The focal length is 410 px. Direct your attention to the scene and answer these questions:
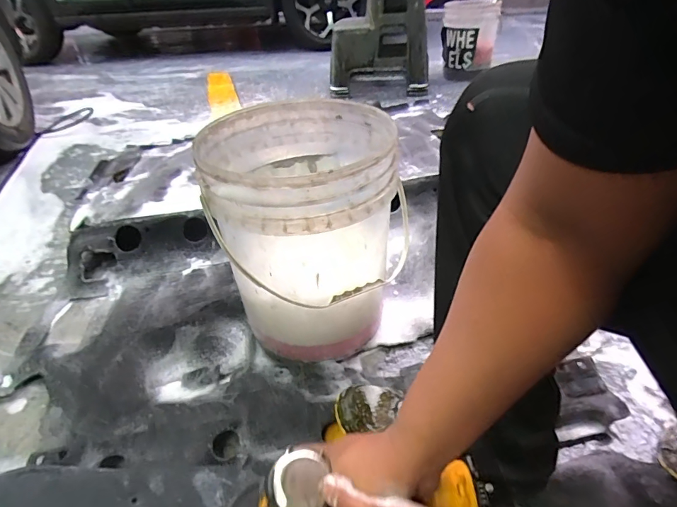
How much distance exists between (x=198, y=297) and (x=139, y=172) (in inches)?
28.29

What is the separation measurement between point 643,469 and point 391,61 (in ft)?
6.280

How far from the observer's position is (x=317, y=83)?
243.4cm

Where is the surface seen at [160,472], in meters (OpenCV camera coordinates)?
(-0.228, 0.281, 0.530)

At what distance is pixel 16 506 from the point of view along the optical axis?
471 millimetres

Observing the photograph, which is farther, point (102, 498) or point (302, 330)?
point (302, 330)

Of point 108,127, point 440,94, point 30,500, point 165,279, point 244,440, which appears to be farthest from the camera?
point 440,94

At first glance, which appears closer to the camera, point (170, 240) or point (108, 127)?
point (170, 240)

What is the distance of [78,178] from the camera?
58.23 inches

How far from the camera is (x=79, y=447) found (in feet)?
1.949

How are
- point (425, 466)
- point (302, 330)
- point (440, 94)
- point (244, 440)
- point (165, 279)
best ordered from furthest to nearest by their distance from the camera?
1. point (440, 94)
2. point (165, 279)
3. point (302, 330)
4. point (244, 440)
5. point (425, 466)

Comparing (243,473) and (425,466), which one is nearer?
(425,466)

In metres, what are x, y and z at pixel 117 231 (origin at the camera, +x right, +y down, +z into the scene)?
(-0.526, -0.053, 0.982)

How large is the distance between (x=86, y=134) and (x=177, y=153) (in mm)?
669

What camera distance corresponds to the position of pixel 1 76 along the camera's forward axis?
63.60 inches

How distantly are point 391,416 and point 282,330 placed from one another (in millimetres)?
215

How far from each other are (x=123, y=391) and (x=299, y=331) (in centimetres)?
31.4

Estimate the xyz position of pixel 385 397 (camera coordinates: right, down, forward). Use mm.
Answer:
(70, 213, 610)

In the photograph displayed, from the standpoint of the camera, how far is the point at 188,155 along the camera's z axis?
1471 mm

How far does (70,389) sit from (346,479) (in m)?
0.567

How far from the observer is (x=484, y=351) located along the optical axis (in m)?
0.326

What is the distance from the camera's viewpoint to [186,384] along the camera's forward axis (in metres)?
0.699

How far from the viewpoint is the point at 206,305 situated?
2.780 ft
